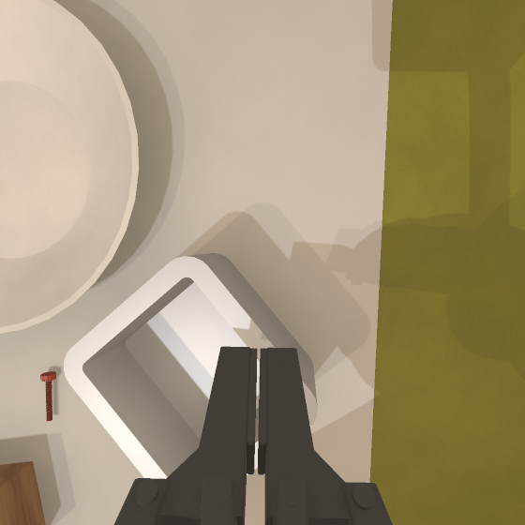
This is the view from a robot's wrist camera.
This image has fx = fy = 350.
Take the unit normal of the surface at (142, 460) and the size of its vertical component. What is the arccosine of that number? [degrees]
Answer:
0
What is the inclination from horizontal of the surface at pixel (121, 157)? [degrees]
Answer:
35
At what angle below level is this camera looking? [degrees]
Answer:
83
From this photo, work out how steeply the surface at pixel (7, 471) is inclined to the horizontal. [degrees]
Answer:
90
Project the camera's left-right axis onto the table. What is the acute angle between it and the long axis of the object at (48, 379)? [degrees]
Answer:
89
